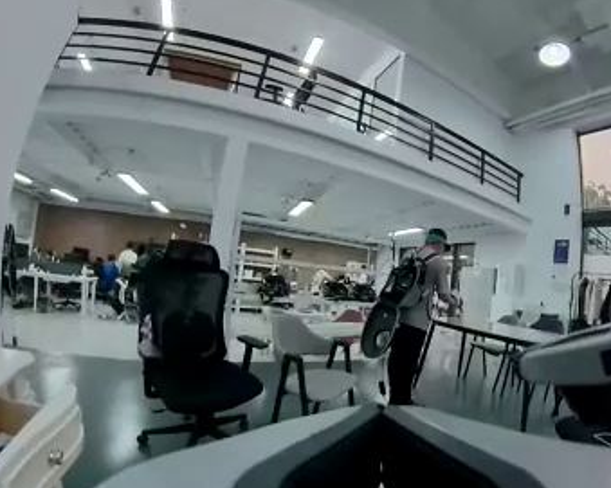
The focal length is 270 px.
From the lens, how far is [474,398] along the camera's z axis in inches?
82.56

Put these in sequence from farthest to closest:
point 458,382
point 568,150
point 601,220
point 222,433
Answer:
1. point 568,150
2. point 601,220
3. point 458,382
4. point 222,433

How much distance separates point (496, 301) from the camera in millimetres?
4525

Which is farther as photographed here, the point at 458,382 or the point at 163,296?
the point at 458,382

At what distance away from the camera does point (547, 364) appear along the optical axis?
0.448ft

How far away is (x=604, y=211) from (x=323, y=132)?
5.019m

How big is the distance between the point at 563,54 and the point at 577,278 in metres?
3.915

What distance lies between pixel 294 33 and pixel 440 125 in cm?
339.1

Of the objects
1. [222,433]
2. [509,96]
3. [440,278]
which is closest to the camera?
[222,433]

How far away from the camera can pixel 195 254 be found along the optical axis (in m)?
1.683

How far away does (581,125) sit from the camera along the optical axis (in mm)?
3387

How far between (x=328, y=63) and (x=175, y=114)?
398.1 centimetres

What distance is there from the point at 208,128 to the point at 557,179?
233.36 inches

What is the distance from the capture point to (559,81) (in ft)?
11.475

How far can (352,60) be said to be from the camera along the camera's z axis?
16.907 ft

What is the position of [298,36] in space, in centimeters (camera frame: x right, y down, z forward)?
(-34.9, -410.5, 489.5)

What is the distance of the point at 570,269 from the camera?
336.4cm

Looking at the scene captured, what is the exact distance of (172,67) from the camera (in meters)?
3.018

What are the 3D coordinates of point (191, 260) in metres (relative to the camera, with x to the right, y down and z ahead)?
(-0.689, 0.088, 1.666)

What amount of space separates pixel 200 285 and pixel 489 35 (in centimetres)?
572.5

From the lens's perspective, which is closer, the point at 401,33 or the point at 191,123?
the point at 191,123

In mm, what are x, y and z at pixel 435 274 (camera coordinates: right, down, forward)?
(968, 222, 1868)

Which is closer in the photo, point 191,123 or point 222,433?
point 222,433
